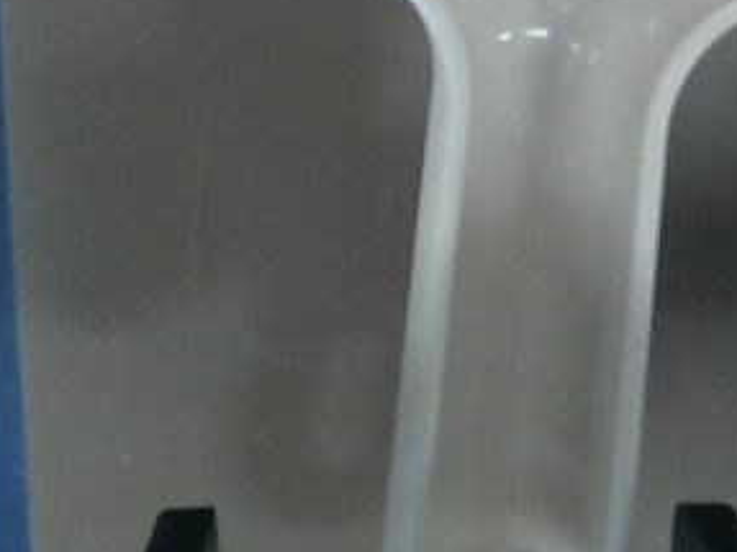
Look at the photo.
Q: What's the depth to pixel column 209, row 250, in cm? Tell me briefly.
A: Roughly 22.5 cm from the viewpoint.
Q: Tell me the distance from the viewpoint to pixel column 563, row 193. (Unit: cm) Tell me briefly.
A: Its depth is about 15.9 cm.
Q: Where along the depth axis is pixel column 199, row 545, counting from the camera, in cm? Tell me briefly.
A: 13.7 cm, roughly.
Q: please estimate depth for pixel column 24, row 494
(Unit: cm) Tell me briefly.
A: Its depth is about 23.5 cm.
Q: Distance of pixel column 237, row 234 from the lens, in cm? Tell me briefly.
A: About 22.4 cm.
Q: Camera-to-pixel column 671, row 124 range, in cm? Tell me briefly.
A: About 22.3 cm.
